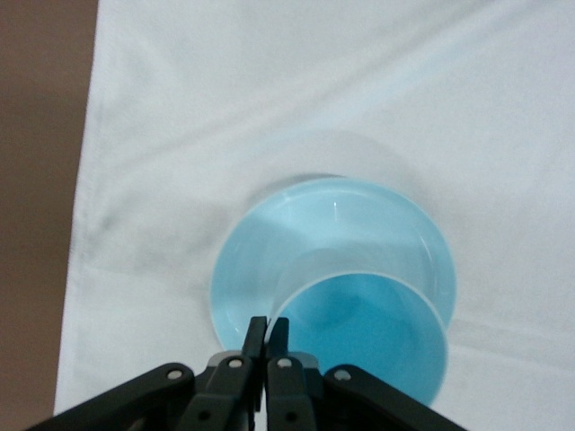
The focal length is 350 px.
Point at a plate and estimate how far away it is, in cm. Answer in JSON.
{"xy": [260, 260], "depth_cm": 26.3}
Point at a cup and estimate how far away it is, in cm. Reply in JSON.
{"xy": [373, 337], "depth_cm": 23.3}
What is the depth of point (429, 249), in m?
0.266
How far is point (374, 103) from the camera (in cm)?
24.3
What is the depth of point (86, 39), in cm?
22.9
